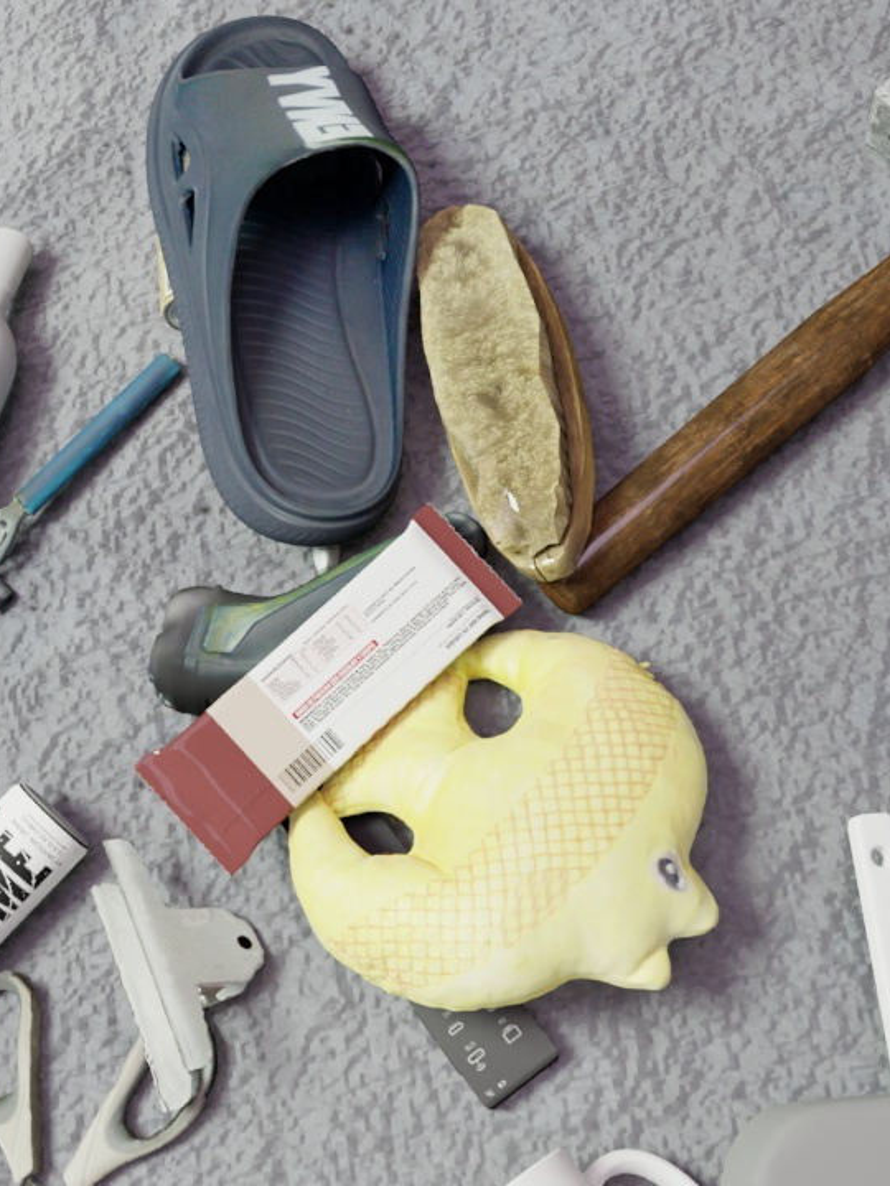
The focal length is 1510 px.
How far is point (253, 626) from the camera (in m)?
0.597
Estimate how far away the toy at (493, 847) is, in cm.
56.7
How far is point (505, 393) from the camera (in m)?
0.616
